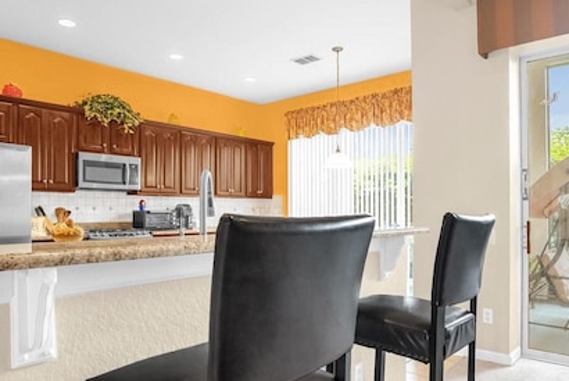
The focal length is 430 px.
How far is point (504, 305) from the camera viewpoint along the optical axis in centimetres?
297

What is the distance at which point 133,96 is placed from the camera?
527 centimetres

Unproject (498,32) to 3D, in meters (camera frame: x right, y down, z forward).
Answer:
(1.46, -1.06, 2.94)

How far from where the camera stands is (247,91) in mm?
6019

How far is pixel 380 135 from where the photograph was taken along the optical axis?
542 cm

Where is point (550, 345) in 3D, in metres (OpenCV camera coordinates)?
(1.95, 1.14, 3.04)

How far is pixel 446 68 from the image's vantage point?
10.8 feet

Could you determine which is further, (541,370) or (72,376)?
(541,370)

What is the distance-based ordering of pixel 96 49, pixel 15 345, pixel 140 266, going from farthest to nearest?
pixel 96 49 > pixel 140 266 > pixel 15 345

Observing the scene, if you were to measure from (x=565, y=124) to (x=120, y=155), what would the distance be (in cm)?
422

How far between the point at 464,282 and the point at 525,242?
2.04 m

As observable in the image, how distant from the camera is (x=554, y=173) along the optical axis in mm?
3101

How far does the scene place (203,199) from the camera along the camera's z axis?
4.96ft

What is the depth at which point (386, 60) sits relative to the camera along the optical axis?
4.78 m

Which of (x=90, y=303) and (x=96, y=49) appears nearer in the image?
(x=90, y=303)

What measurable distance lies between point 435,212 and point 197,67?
3212 millimetres

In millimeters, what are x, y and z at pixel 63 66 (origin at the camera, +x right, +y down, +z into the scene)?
(-2331, -1299, 4680)

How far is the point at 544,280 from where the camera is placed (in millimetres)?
3110

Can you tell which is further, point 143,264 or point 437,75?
point 437,75

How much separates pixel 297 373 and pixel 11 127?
421cm

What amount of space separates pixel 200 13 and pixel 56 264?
130 inches

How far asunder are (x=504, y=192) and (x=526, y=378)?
1.25 m

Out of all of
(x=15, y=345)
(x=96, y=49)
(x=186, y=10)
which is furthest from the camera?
(x=96, y=49)
